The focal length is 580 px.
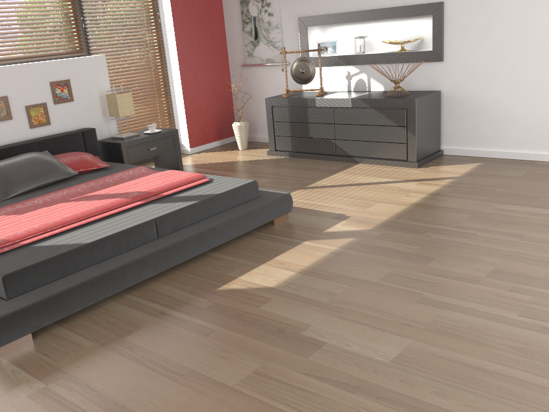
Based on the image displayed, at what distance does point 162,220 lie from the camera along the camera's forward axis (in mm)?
3374

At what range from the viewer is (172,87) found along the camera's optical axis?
6560 mm

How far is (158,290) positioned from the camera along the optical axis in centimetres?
311

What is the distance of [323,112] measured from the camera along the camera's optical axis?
18.5 feet

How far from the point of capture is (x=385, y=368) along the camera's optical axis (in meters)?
2.24

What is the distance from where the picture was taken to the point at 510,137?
5.14 meters

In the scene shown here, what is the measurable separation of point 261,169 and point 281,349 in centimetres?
335

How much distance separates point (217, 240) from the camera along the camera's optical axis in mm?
3536

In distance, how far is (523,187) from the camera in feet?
14.2

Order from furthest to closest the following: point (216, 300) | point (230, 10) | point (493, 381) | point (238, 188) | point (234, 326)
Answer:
point (230, 10), point (238, 188), point (216, 300), point (234, 326), point (493, 381)

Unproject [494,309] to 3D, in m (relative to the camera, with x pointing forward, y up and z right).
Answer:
(2.62, -0.47, 0.99)

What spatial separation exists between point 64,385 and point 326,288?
1339 mm

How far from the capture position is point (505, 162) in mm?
5084

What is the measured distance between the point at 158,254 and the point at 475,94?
342 cm

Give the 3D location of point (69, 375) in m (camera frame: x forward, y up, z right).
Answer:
(2.37, -0.71, -0.86)

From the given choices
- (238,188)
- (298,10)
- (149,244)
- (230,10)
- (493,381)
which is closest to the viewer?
(493,381)

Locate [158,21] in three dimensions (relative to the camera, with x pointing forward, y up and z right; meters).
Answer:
(6.34, 2.02, -1.27)

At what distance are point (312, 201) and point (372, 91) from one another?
181 cm

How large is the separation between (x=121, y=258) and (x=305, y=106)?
10.4 feet

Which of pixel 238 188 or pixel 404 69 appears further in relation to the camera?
pixel 404 69

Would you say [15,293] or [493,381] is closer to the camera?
[493,381]

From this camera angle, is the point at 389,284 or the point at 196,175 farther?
the point at 196,175

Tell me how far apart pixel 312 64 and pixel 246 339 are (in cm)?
392
